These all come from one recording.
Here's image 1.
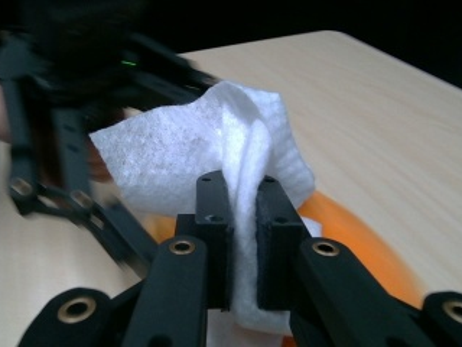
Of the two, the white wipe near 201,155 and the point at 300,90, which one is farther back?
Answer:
point at 300,90
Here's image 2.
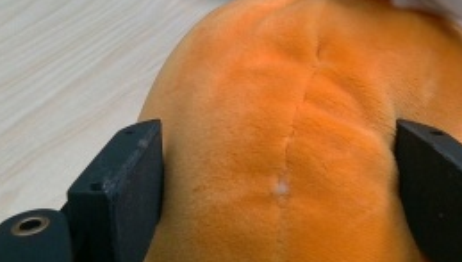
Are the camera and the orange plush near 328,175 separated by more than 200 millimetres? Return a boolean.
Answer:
false
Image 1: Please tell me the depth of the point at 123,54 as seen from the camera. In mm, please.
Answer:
186
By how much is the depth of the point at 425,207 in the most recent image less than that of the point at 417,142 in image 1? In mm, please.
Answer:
295
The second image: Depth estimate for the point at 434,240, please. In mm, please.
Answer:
78
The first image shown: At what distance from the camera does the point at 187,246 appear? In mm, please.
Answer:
68
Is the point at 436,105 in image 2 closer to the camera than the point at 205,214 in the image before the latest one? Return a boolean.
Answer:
false
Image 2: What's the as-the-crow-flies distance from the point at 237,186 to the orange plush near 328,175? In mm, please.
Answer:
19
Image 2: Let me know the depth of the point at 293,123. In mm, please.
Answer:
85
